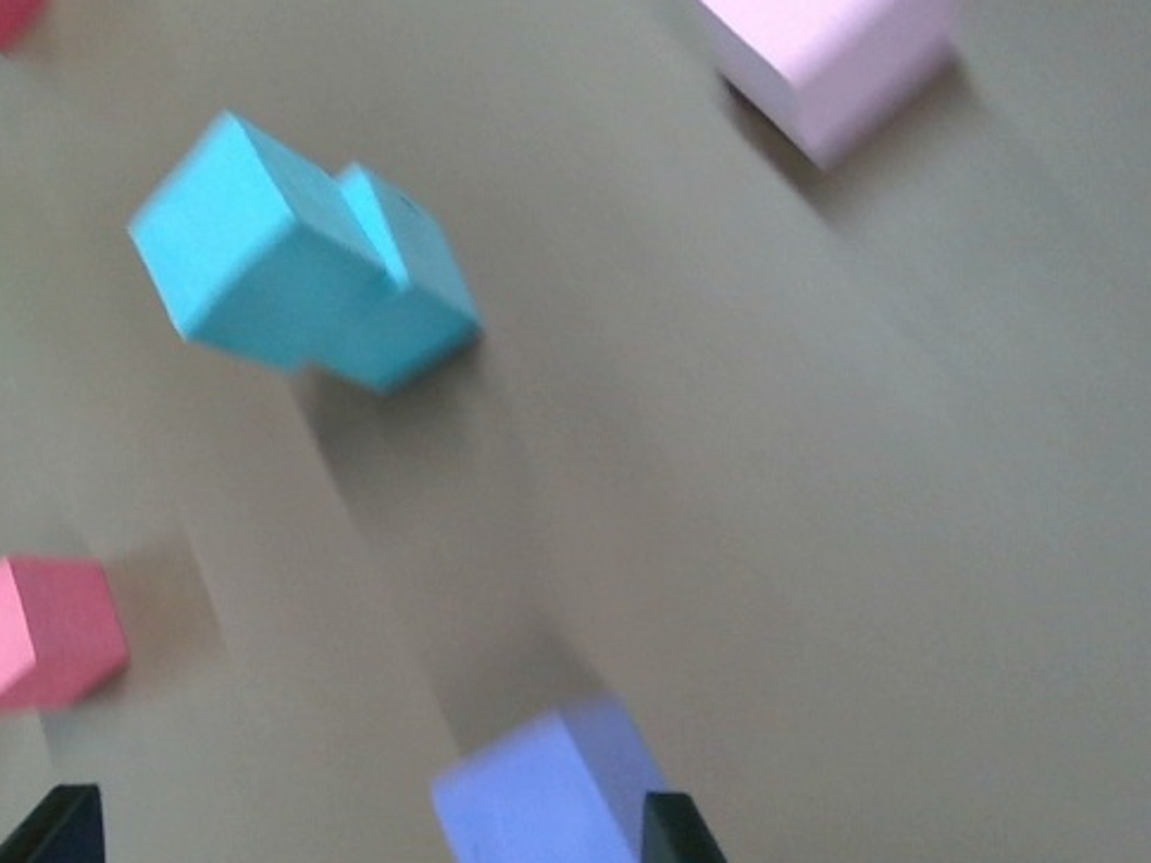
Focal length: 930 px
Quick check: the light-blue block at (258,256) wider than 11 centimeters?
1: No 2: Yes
1
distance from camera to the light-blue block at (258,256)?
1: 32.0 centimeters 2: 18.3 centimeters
1
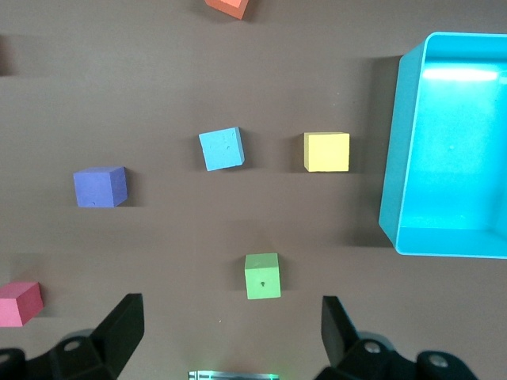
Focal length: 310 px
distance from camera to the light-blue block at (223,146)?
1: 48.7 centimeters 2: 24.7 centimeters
1
